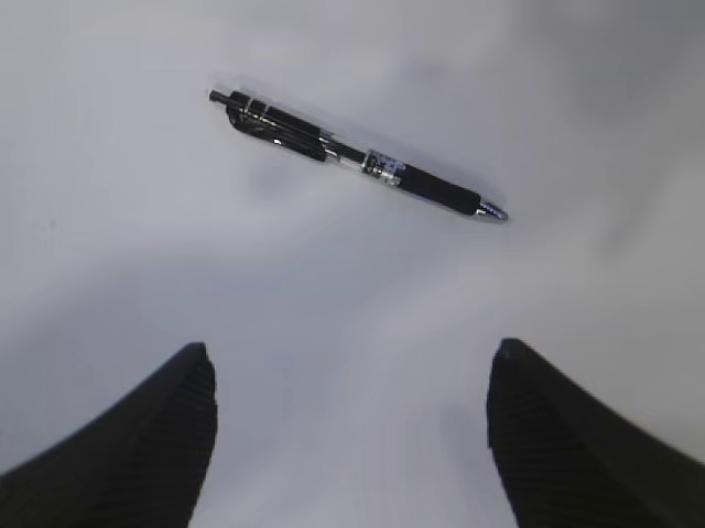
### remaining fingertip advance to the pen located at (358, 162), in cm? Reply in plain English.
14.0 cm along the approach axis.

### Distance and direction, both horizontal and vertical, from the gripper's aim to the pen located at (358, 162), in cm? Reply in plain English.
Slide 0.7 cm to the right and 0.5 cm up.

